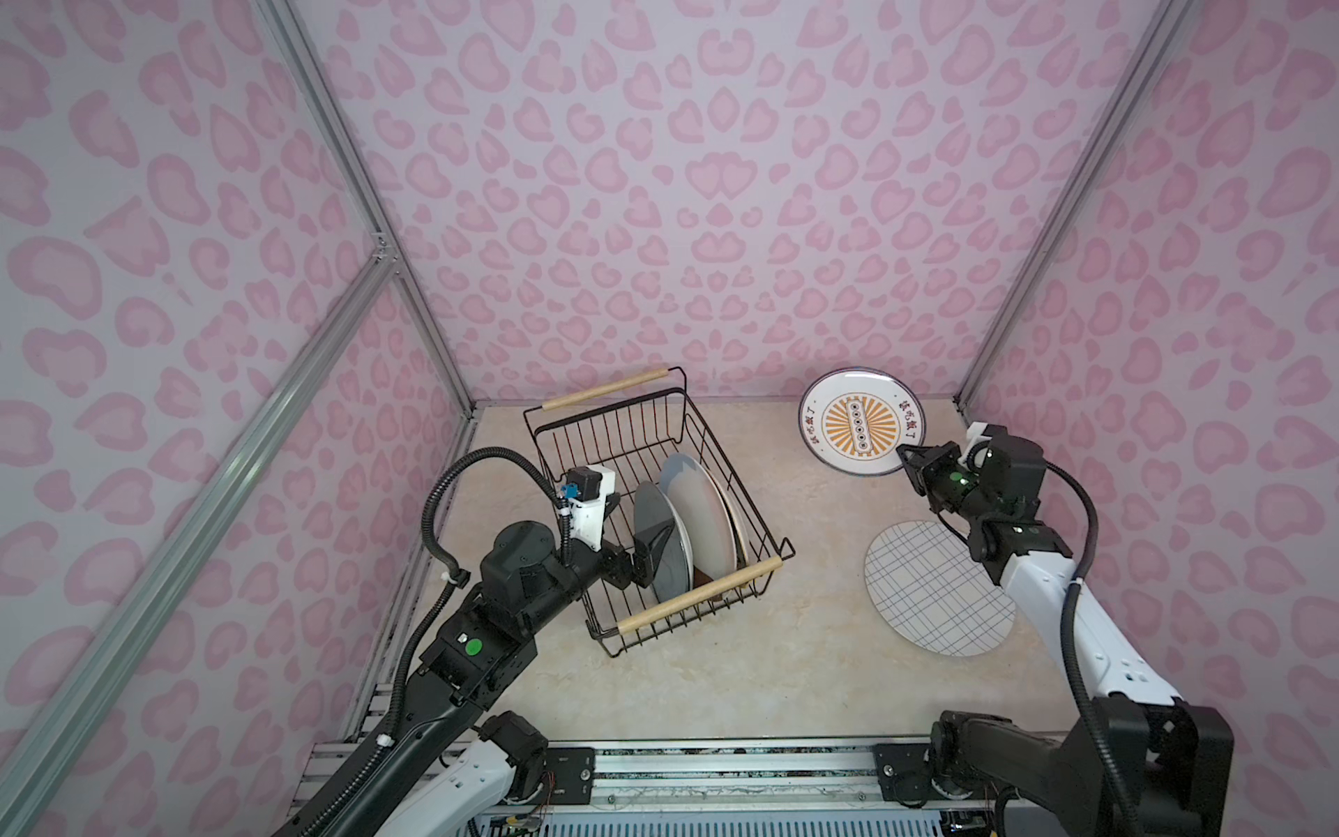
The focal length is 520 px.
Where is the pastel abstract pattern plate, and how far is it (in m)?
(703, 503), 0.814 m
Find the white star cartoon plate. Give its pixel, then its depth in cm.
(739, 543), 78.4 cm
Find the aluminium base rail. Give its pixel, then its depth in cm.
(763, 775), 75.6 cm
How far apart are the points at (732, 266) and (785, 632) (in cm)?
68.1
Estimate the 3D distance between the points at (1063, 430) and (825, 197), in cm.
60.9
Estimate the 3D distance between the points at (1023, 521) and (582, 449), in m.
0.76
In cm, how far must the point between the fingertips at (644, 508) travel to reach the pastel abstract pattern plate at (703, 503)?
15.7
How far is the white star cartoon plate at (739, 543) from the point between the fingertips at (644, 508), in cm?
18.2
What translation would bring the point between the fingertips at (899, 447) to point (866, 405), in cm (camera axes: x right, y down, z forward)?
-3.9, -6.9, 4.1
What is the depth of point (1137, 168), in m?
0.79
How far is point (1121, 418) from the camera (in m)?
0.83
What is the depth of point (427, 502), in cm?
44.6
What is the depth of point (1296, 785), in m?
0.60
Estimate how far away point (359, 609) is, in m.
0.88
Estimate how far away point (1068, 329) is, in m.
0.95
